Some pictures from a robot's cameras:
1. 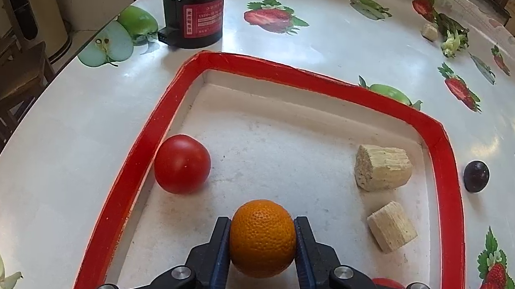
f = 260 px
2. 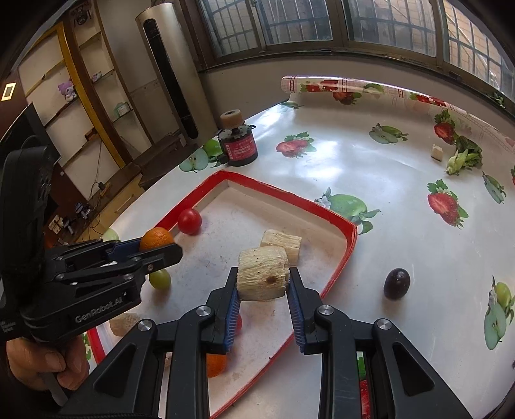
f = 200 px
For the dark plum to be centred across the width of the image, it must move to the left.
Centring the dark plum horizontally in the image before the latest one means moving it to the left.
